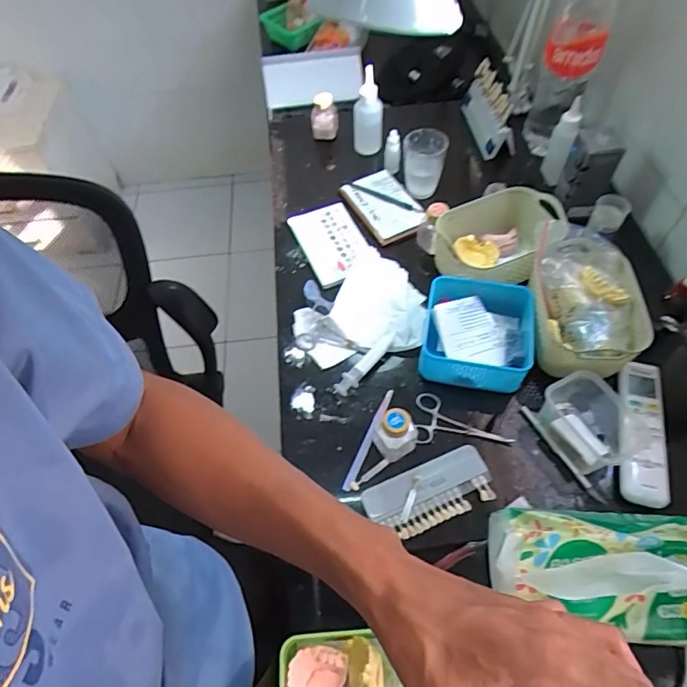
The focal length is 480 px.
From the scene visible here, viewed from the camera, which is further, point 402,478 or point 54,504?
point 402,478

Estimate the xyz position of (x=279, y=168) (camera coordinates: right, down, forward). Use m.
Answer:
(-0.120, -0.329, 0.906)

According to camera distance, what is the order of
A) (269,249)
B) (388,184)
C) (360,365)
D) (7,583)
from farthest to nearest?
(269,249)
(388,184)
(360,365)
(7,583)

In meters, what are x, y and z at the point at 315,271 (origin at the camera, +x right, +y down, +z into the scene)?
(-0.043, -0.111, 0.739)

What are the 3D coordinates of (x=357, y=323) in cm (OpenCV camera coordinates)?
(2.0, -2.9, 69.5)

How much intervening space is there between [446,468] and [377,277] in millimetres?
300

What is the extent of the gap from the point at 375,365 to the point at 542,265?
0.25 m

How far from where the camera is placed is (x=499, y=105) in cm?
80.7

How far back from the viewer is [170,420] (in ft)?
1.11

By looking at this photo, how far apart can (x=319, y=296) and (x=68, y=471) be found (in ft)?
1.50

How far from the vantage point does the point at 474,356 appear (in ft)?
2.06

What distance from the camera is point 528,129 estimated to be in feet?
2.95

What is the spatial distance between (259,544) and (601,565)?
359 mm

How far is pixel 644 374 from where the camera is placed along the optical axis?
1.993 feet

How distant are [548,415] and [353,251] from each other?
0.37 metres

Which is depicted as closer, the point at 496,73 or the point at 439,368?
the point at 439,368

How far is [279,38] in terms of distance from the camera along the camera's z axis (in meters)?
1.32

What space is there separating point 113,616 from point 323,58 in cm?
126.1

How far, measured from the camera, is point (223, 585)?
0.46m

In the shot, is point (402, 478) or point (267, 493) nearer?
point (267, 493)

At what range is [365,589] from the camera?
266mm

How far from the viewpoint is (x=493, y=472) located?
0.57m

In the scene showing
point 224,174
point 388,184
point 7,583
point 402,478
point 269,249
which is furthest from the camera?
point 224,174
